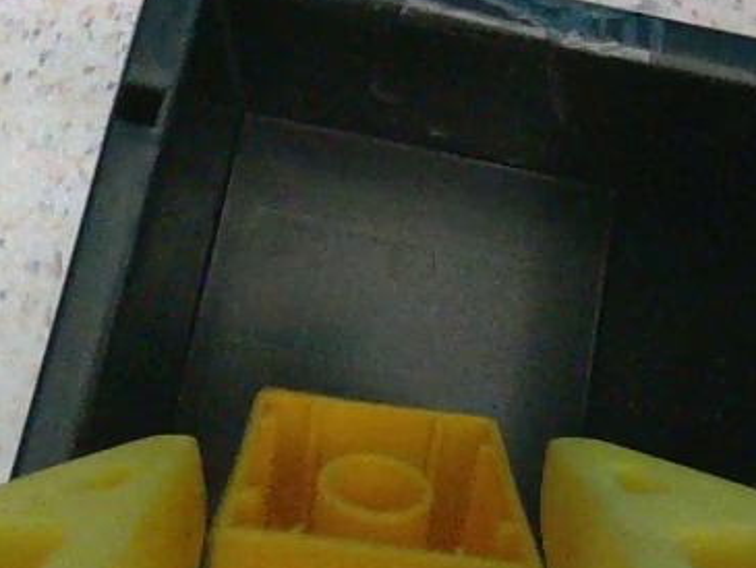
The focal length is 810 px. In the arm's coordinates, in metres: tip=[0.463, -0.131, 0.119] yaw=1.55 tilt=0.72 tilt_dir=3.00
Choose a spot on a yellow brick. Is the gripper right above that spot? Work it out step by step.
Yellow brick: pixel (369, 488)
Going straight down, the gripper lands at: (367, 475)
Error right in the picture ≈ 0.000 m
Error up in the picture ≈ -0.002 m
Picture right, in the arm's axes = (cos(yaw), sin(yaw)) = (cos(1.55), sin(1.55)) = (0.021, 1.000)
Picture up, in the arm's axes = (-sin(yaw), cos(yaw)) = (-1.000, 0.021)
Move = error right × picture right + error up × picture up = 0.000 × (0.021, 1.000) + (-0.002) × (-1.000, 0.021) = (0.002, 0.000) m
Goal = tip + move = (0.463, -0.131) + (0.002, 0.000) = (0.465, -0.131) m
Length of the move = √(0.002² + 0.000²) = 0.002 m
Lined up (within 0.02 m)? 0.002 < 0.02, so yes
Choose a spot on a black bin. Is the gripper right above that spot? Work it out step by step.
Black bin: pixel (400, 81)
Going straight down, the gripper lands at: (367, 475)
Error right in the picture ≈ 0.012 m
Error up in the picture ≈ 0.070 m
Picture right, in the arm's axes = (cos(yaw), sin(yaw)) = (cos(1.55), sin(1.55)) = (0.021, 1.000)
Picture up, in the arm's axes = (-sin(yaw), cos(yaw)) = (-1.000, 0.021)
Move = error right × picture right + error up × picture up = 0.012 × (0.021, 1.000) + 0.070 × (-1.000, 0.021) = (-0.070, 0.013) m
Goal = tip + move = (0.463, -0.131) + (-0.070, 0.013) = (0.393, -0.118) m
Length of the move = √((-0.070)² + 0.013²) = 0.071 m
Lined up (within 0.02 m)? 0.071 ≥ 0.02, so no
